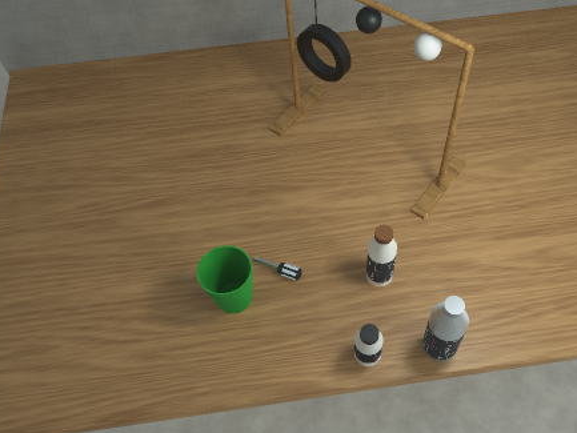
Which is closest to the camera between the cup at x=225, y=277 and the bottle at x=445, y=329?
The bottle.
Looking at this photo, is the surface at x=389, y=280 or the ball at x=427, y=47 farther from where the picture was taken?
The surface at x=389, y=280.
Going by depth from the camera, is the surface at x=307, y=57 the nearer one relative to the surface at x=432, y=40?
No.
